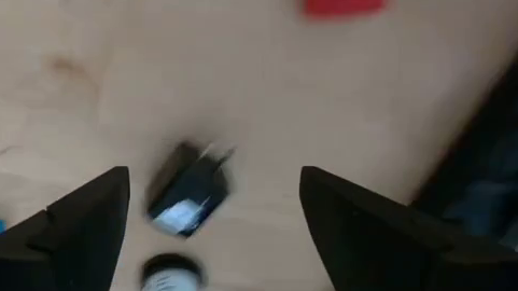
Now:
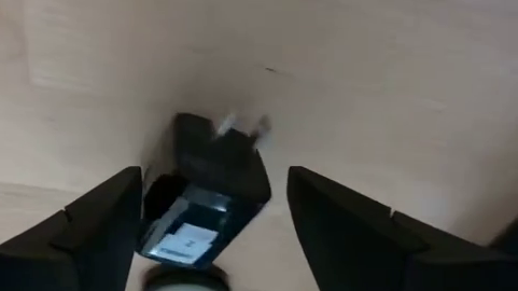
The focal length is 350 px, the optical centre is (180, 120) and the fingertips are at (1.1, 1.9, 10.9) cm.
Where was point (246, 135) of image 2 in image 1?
[217, 159]
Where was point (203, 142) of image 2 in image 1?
[192, 162]
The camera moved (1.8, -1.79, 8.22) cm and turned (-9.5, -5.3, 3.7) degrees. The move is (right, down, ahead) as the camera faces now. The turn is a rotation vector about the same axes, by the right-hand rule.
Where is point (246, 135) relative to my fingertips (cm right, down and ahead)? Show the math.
In image 1: (217, 159)
Lens distortion: small
With the camera's turn undone = (217, 159) rotated by (9.5, 5.3, -3.7) degrees = (251, 97)
Shift in y = 97 - 135 = -38 px
Pixels from centre = 97 - 120 = -23 px
Depth = (focal length · move down - pixels from centre · move ahead) / shift = (350 · (-1.79) - (-23) · 8.22) / (-38) = (-626.5 - (-189.06)) / (-38) = -437.44 / (-38) = 11.5 cm
Right of the camera = (x - centre x) · depth / focal length = (246 - 180) · 11.5 / 350 = 2.2 cm
Down from the camera = (y - centre y) · depth / focal length = (135 - 120) · 11.5 / 350 = 0.5 cm
From the fingertips = (right, down, depth) - fingertips = (2.2, 0.5, 11.5) - (1.1, 1.9, 10.9) = (1.1, -1.4, 0.6) cm
Between the fingers? maybe
